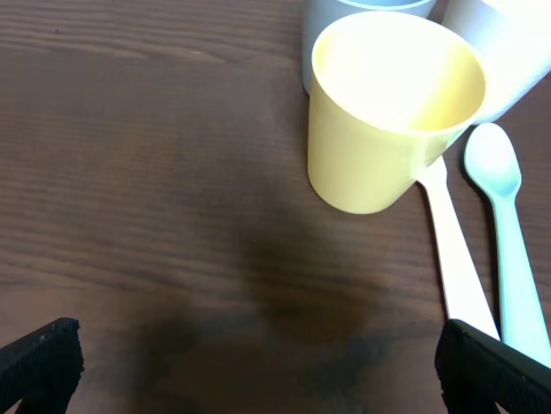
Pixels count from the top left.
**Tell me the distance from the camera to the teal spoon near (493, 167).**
22.8 centimetres

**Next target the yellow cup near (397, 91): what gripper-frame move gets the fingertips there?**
8.0 centimetres right, 4.0 centimetres up, 14.1 centimetres forward

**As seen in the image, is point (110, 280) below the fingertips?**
no

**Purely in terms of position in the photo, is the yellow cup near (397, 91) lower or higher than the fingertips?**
higher

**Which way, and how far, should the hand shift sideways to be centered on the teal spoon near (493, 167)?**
14.8 centimetres right

